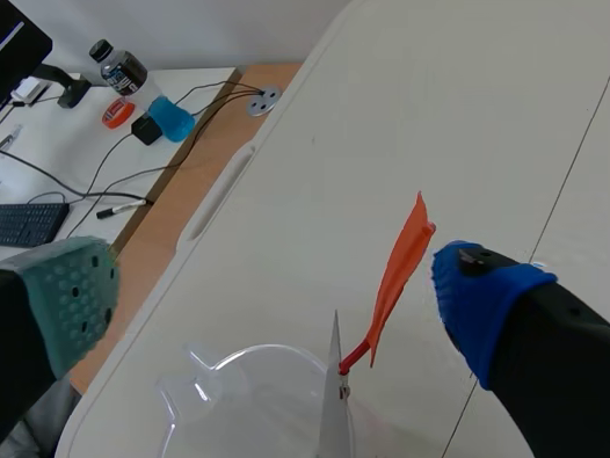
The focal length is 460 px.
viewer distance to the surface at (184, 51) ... 107.9 cm
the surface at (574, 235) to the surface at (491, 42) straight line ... 17.8 cm
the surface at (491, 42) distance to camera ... 34.2 cm
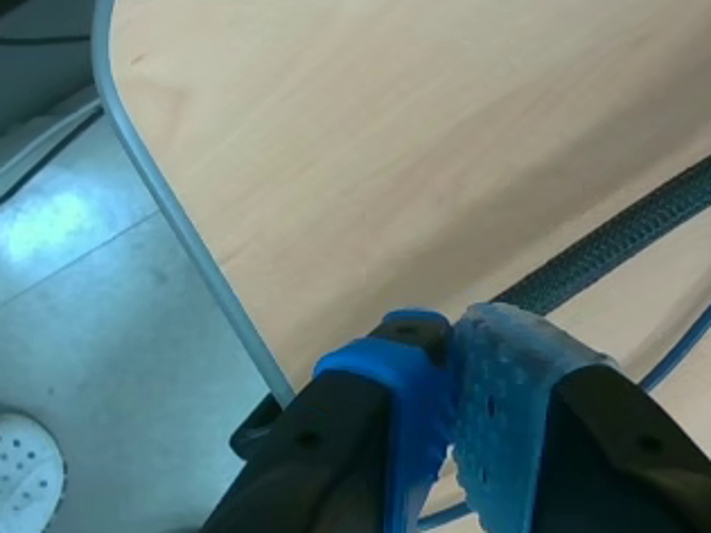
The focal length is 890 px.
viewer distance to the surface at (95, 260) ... 112.5 cm
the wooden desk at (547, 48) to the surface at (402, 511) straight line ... 23.2 cm
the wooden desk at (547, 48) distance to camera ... 30.9 cm
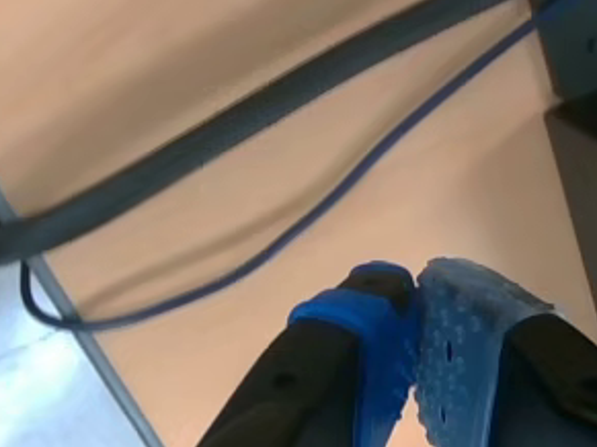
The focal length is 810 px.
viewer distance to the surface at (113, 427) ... 125.5 cm
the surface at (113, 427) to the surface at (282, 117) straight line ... 103.8 cm
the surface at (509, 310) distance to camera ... 10.4 cm
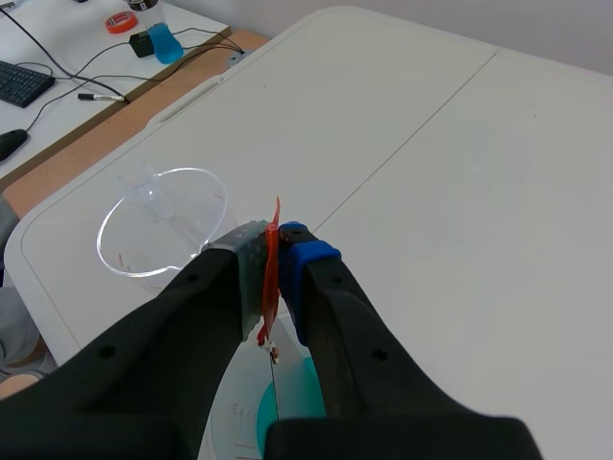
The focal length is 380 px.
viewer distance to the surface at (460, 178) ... 34.0 cm
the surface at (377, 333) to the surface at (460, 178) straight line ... 30.3 cm
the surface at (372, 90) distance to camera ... 42.8 cm
